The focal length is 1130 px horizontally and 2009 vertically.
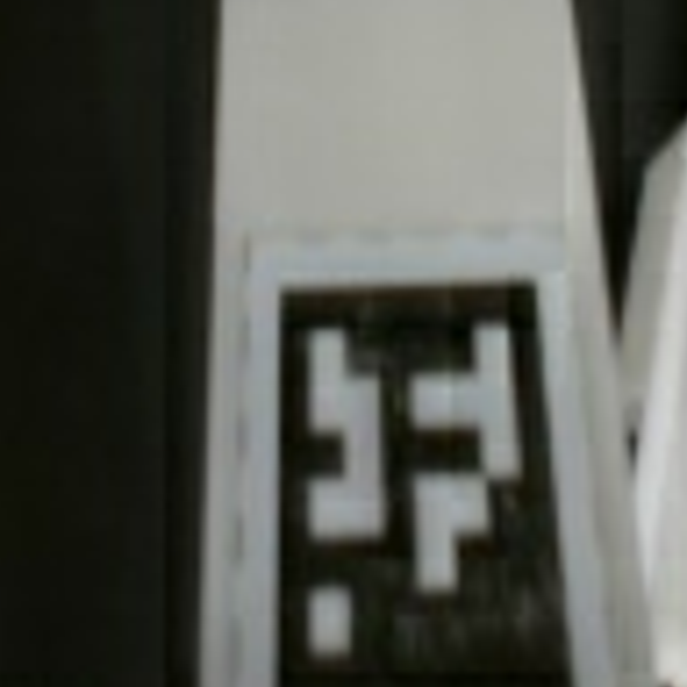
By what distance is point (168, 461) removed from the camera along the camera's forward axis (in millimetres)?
188

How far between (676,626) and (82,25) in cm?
11.2

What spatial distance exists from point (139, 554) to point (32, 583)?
0.018 meters

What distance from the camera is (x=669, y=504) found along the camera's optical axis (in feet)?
0.600

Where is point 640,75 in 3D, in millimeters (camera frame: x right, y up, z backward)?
(49, 25, -186)

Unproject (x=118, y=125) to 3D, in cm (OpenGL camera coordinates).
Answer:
(-3.8, 2.1, -19.0)

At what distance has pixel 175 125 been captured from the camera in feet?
0.622

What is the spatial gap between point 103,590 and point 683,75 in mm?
107

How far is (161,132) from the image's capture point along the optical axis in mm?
190

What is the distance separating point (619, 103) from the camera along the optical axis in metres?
0.186

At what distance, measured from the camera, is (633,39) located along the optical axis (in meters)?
0.186

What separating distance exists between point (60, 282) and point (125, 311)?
0.037ft

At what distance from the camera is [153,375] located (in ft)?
0.618

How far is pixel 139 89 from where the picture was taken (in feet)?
0.623

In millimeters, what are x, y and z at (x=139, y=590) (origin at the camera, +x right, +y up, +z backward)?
(-33, -23, -187)

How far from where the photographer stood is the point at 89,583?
0.188 m
